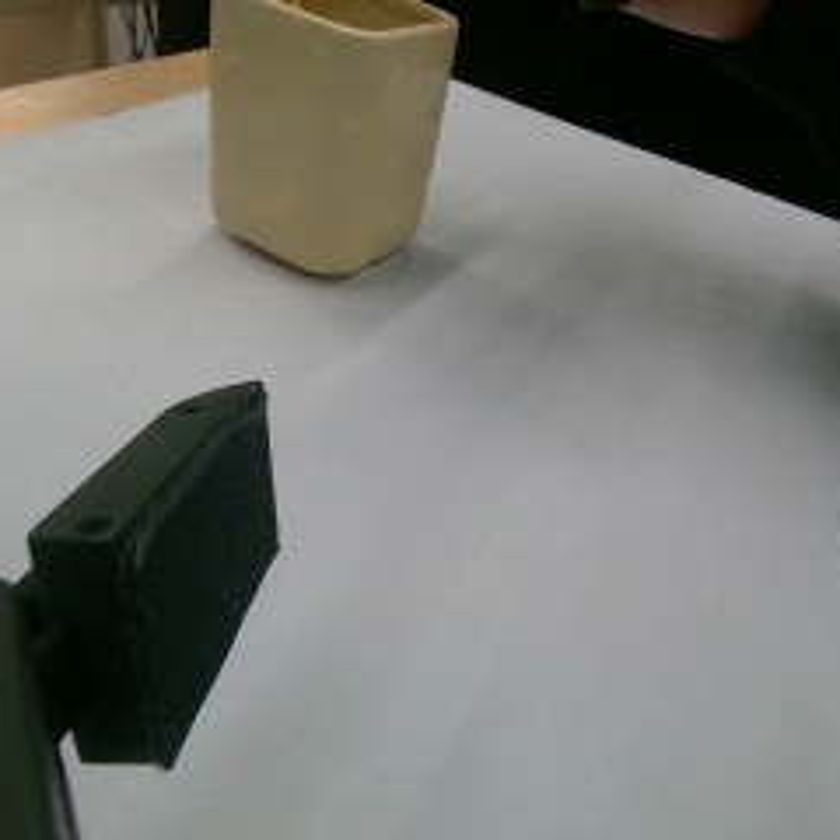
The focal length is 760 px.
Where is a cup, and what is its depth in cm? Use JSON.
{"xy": [330, 64], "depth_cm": 29.1}
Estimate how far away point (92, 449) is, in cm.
24.8
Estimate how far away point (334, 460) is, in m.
0.268
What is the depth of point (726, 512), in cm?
29.2
